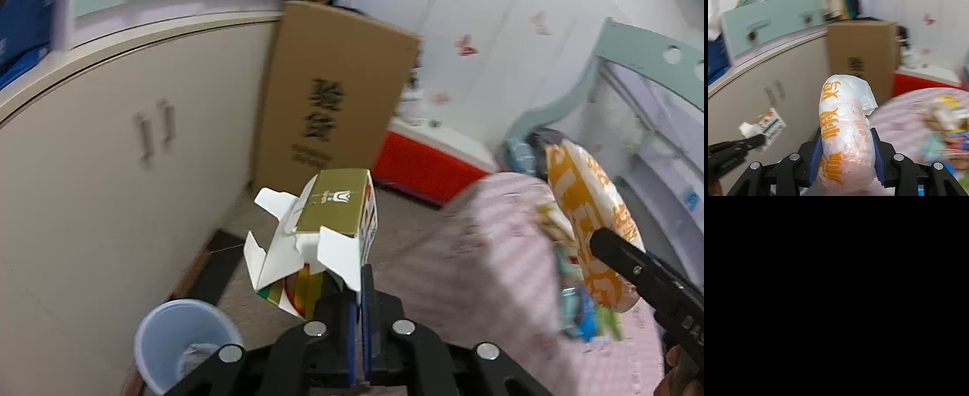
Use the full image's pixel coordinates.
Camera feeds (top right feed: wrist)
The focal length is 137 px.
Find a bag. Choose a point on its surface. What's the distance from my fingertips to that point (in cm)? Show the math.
Where the fingertips would meet: at (848, 134), depth ≈ 12.9 cm
Bag: at (846, 138), depth ≈ 9.3 cm
Forward = object depth − fingertip depth = 9.3 − 12.9 = -3.6 cm
Right of the fingertips ≈ -0.1 cm
Down from the fingertips ≈ -0.7 cm
Total distance = √(forward² + right² + down²) = √((-3.6)² + (-0.1)² + (-0.7)²) = 3.7 cm
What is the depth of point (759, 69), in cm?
52.5
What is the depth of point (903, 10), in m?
1.084
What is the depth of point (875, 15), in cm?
124.1
